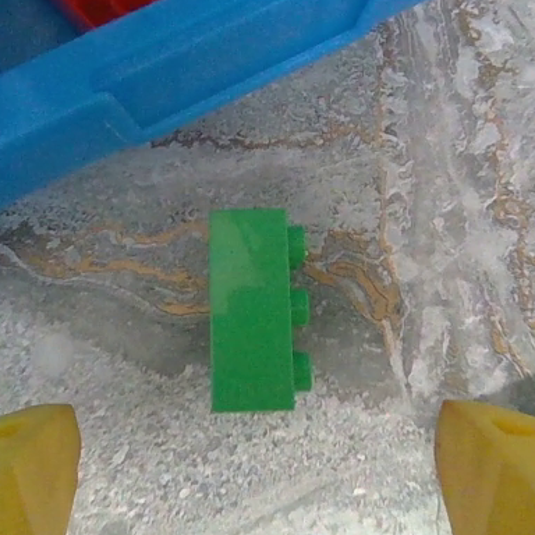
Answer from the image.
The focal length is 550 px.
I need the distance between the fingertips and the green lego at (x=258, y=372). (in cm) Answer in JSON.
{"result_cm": 3.4}

